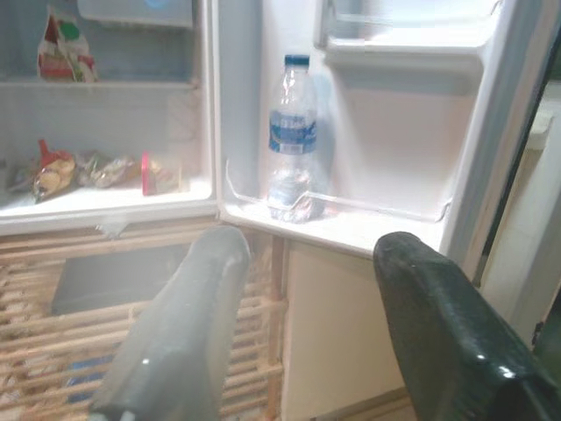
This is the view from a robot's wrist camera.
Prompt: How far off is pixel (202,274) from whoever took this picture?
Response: Depth: 7.2 cm.

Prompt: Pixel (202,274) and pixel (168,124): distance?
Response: approx 73.6 cm

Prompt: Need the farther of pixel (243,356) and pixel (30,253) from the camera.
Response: Pixel (243,356), by depth.

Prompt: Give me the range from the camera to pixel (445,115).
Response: Maybe 37.9 cm.

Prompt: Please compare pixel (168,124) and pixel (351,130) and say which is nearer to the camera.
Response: That's pixel (351,130).

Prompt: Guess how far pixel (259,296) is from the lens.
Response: That's 75.2 cm.

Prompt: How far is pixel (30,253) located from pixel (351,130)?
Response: That's roughly 49.3 cm.

